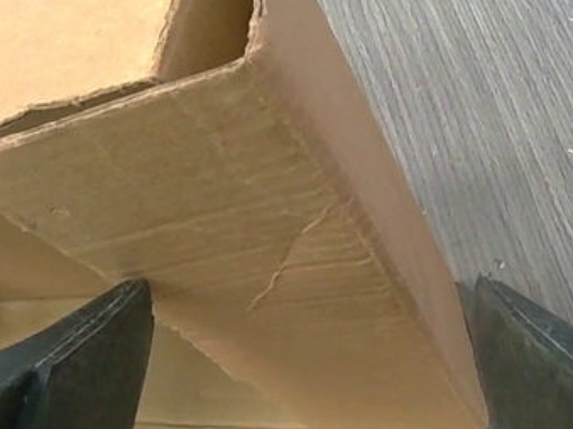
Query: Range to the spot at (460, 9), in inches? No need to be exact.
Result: approx. 12 in
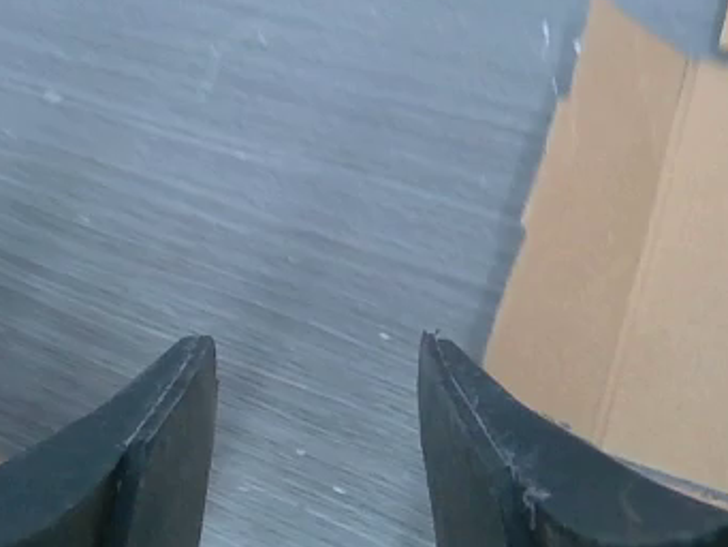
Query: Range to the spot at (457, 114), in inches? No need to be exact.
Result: approx. 15 in
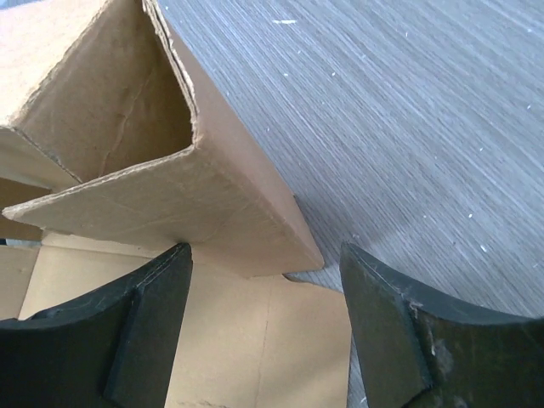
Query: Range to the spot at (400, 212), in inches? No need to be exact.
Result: approx. 9 in
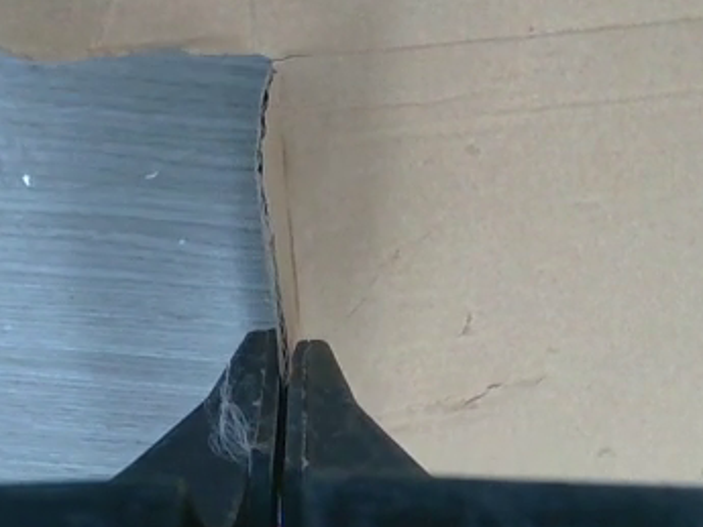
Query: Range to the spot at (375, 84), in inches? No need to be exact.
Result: approx. 9 in
